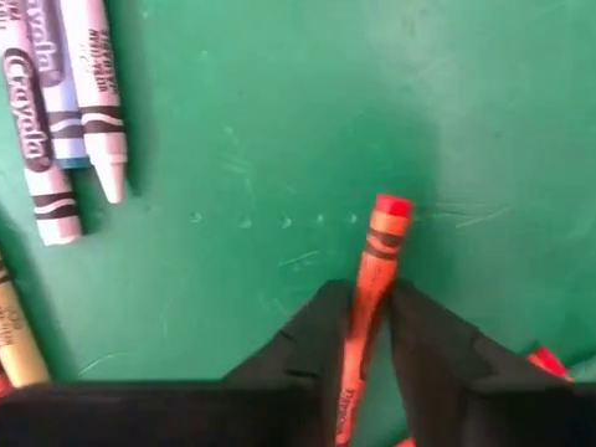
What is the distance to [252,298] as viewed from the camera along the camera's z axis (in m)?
0.109

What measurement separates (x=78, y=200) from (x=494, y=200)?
0.106m

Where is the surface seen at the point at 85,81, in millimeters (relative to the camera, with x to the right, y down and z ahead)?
(-48, -32, 95)

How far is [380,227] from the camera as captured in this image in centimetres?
9.0

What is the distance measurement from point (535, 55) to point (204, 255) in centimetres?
9.3

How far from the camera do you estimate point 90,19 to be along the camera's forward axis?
9.2 centimetres

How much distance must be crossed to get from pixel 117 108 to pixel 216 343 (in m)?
0.065

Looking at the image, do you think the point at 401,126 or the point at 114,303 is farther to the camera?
the point at 114,303

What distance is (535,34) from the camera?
0.085 m

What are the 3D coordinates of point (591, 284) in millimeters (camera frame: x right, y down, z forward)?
(73, 15, 94)

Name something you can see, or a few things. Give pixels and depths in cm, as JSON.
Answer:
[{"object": "orange crayon", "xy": [366, 292], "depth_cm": 9.6}, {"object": "green tabletop", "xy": [525, 137], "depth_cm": 8.9}]

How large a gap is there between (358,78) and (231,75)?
30mm

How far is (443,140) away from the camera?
9.3 centimetres

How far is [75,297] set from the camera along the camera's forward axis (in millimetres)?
117

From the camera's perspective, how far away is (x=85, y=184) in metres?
0.108

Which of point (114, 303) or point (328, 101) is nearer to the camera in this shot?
point (328, 101)

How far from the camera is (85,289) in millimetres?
116
